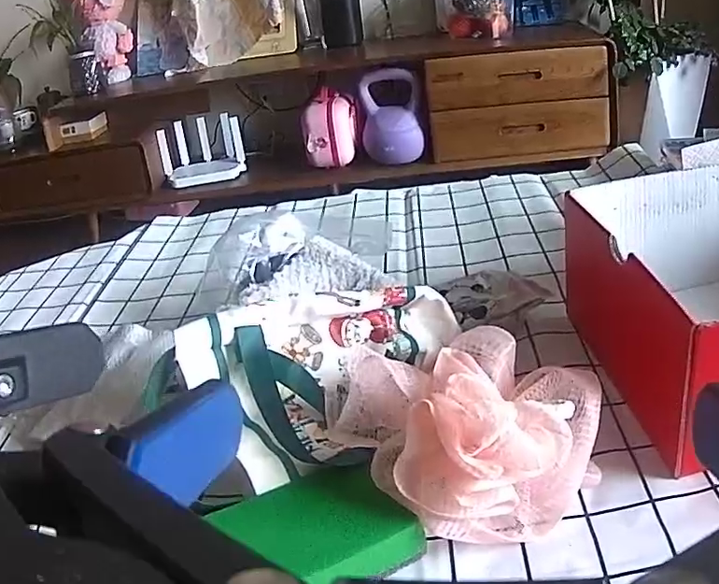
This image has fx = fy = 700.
Work out how far the wooden cabinet near 393,121 is from the camera's viewpoint. Answer in metres.
=> ~1.9 m
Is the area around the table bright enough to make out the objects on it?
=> Yes, the table area is well lit and the objects on it are easy to see.
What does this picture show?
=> It shows a gripper's view of assorted items on a checked tablecloth, with a low wooden cabinet in the background.
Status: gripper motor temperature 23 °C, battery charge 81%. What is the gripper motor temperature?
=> The gripper motor temperature is 23 °C.
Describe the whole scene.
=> A table with a white and black checked cloth holds a pink mesh flower-like item, a green block, a white bag with green handles and an open red box. Behind it is a low wooden cabinet with a white router, a pink case and a purple kettlebell on its shelf. There are plants at both sides of the cabinet, and dark gripper parts show at the edges of the picture.
I'd like the distance from the camera to the green sponge near 323,528. Answer in metres.
=> ~0.3 m
